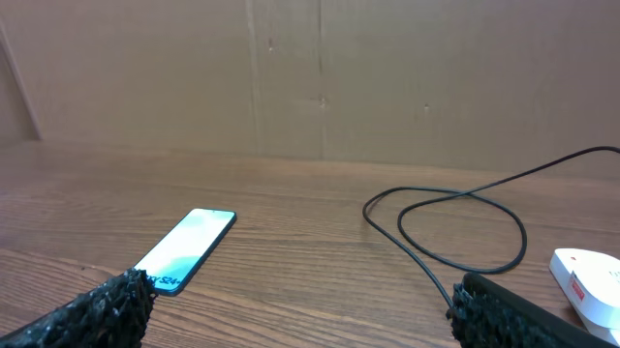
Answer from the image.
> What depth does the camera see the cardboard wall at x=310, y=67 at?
23.3 inches
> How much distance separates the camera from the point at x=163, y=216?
19.2 inches
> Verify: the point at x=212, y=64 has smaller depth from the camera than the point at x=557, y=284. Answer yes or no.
no
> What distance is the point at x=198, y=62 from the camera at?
25.7 inches
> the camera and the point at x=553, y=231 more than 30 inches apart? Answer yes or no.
no
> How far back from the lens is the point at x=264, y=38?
23.3 inches
